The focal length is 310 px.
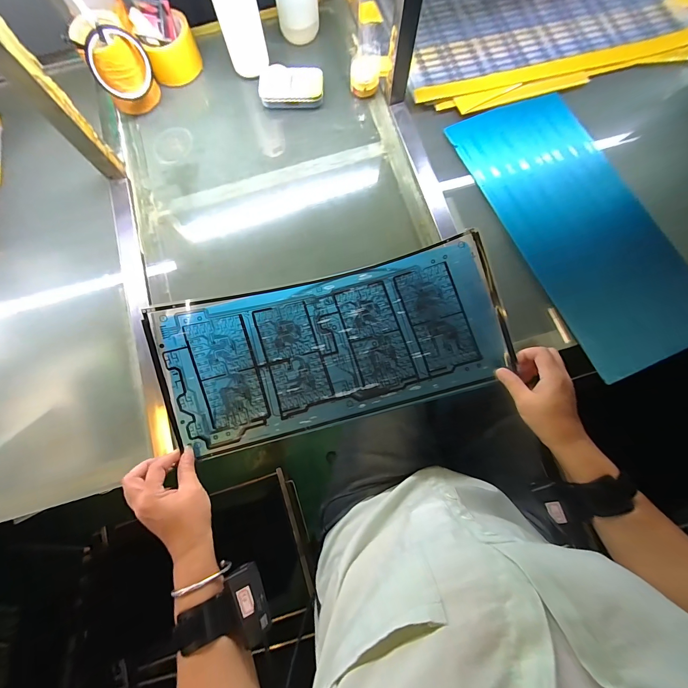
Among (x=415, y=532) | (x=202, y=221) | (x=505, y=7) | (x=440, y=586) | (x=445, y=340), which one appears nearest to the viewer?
(x=440, y=586)

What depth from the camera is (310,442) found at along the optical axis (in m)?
1.13

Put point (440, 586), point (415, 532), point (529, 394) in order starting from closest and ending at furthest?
point (440, 586) → point (415, 532) → point (529, 394)

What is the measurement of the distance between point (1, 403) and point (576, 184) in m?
0.99

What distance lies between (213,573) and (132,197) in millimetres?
579

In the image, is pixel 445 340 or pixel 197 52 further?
pixel 197 52

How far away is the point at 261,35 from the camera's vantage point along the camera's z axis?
518mm

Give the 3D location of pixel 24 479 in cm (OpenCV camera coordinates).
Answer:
(-48.1, 20.5, 45.0)

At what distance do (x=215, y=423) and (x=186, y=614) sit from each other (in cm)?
20.7

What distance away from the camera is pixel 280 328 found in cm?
46.1

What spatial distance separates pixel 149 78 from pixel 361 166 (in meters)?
0.38

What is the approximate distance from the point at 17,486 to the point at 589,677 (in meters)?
0.68

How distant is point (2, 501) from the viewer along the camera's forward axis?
43.3 centimetres

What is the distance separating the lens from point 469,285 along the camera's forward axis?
0.46 m

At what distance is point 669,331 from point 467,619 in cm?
59.8

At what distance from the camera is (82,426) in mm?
482

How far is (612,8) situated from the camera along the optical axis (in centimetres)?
55.1

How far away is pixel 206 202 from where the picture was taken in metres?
0.51

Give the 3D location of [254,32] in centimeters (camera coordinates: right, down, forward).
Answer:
(-14.9, -51.5, 51.1)

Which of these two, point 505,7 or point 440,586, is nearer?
point 440,586

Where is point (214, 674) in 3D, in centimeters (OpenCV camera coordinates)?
(-12.5, 31.9, 29.0)

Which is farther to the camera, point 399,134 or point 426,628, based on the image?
point 399,134

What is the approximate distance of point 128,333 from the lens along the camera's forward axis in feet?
1.53
